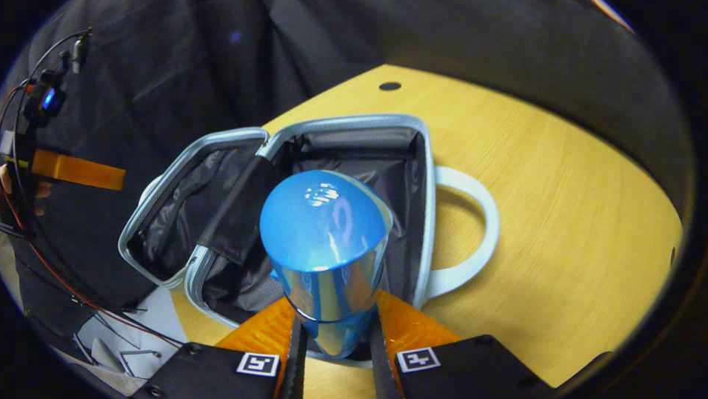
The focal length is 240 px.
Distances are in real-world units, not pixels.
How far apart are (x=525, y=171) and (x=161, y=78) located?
1.12m

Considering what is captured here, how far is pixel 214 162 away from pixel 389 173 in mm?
285

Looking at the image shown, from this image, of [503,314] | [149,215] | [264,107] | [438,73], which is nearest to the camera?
[503,314]

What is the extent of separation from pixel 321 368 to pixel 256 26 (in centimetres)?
94.2

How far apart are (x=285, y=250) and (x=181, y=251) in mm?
315

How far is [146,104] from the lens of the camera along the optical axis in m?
0.57

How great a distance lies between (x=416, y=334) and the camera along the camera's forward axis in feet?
0.29

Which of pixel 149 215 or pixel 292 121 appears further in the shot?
pixel 292 121

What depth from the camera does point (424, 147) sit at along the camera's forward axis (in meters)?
0.26

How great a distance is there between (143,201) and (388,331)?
16.51 inches

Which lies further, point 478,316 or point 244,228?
point 244,228

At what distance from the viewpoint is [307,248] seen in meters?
0.06

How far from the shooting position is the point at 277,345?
79 millimetres

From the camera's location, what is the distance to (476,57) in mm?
354

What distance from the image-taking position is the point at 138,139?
0.63m

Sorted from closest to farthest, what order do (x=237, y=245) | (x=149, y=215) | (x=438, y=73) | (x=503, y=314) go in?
1. (x=503, y=314)
2. (x=237, y=245)
3. (x=149, y=215)
4. (x=438, y=73)

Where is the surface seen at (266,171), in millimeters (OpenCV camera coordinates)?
(-118, -42, 301)

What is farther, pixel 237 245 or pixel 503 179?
pixel 503 179

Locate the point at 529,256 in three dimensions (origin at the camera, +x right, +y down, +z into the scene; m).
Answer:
(0.204, 0.077, 0.210)

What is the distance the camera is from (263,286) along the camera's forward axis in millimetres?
247

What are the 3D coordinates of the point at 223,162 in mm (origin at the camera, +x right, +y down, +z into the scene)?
(-213, -67, 341)

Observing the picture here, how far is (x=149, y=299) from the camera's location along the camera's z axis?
3.006ft

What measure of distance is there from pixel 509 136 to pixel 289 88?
786 millimetres
